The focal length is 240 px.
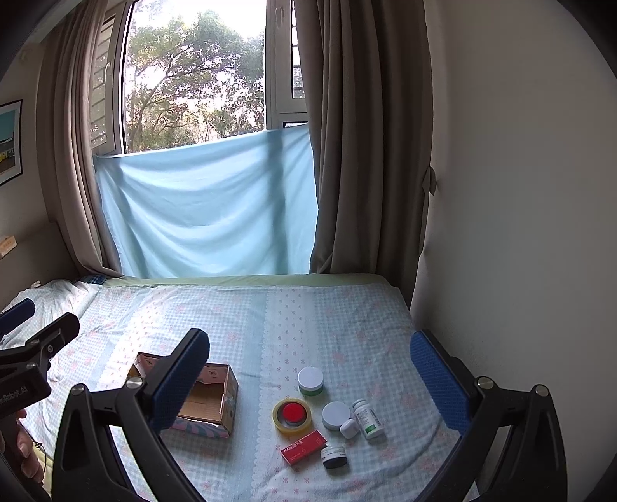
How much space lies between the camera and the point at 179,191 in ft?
3.489

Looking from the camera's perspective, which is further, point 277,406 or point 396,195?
point 396,195

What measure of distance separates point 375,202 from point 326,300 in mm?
432

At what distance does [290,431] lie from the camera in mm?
442

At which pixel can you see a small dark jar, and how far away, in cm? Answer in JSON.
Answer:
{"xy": [333, 457], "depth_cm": 36.3}

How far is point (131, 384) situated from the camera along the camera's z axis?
2.29 inches

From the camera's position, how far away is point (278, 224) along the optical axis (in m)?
1.181

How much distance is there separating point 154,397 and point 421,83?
41.24 inches

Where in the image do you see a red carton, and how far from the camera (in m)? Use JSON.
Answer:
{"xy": [303, 447], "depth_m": 0.399}

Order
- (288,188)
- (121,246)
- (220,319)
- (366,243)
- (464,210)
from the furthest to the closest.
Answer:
(121,246) → (288,188) → (366,243) → (220,319) → (464,210)

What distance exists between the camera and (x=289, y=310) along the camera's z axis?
0.856 m

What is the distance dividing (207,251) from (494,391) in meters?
1.322

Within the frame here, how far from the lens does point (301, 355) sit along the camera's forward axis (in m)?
0.681

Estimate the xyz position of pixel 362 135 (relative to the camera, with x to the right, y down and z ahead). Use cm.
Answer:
(19.5, -42.5, 78.4)

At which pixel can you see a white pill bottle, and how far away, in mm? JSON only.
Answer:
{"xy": [368, 418], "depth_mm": 451}

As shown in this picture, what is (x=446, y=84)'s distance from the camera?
2.017 feet

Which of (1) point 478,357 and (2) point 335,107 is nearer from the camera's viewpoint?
(1) point 478,357

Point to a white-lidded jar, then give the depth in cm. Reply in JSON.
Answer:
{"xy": [336, 415], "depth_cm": 47.1}

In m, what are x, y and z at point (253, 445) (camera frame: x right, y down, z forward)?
(-0.134, 0.467, 0.424)

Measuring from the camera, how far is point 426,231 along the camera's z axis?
0.940m

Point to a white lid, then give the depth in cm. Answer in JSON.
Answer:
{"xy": [311, 381], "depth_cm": 55.1}

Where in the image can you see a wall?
(522, 192)

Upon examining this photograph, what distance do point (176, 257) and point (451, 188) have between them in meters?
1.402
